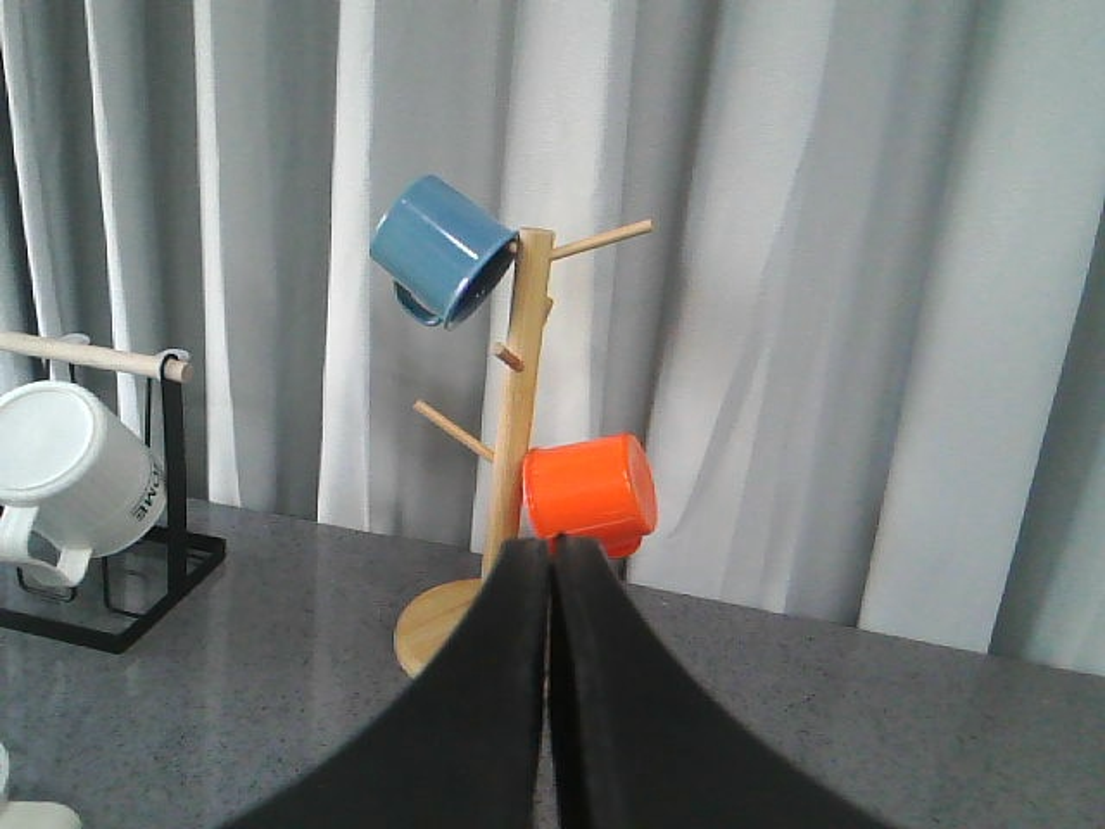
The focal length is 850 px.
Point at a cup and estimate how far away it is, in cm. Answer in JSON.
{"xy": [82, 484], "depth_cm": 49.0}
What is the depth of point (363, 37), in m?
0.592
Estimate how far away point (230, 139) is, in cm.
63.2
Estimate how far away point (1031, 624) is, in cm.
65.6
